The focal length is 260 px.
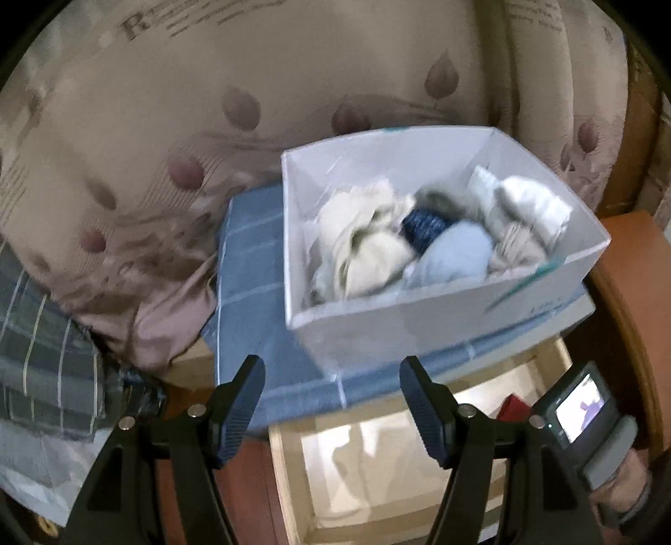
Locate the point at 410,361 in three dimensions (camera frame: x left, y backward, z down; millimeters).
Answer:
(-33, -101, 30)

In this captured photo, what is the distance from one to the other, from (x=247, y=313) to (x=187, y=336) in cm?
34.9

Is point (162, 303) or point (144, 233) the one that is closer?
point (144, 233)

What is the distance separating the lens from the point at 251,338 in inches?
10.63

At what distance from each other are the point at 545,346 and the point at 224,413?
42.6 cm

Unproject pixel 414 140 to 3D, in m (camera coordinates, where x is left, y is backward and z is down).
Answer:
(-0.105, -0.278, -0.188)

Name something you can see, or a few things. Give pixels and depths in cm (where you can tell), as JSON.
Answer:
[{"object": "white box", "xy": [420, 319], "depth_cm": 16.1}, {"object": "beige leaf-print fabric", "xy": [252, 84], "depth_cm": 25.5}, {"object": "grey plaid cloth", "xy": [38, 336]}, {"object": "light blue underwear roll", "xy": [455, 254]}, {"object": "small lit screen", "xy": [581, 409]}, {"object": "blue checked cloth", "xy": [252, 268], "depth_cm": 32.6}]

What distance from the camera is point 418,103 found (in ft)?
1.009

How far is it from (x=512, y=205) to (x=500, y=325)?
0.417 ft

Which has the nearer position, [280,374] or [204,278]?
[280,374]

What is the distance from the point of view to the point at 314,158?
0.285 meters

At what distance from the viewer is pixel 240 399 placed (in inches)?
3.16

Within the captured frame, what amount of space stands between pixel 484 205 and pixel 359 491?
41.0 cm

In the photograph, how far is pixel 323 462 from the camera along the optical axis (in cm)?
30.1

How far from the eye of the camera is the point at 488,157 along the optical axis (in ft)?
0.960

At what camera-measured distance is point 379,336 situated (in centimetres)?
17.3

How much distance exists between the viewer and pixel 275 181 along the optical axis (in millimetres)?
442

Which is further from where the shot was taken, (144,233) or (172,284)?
(172,284)
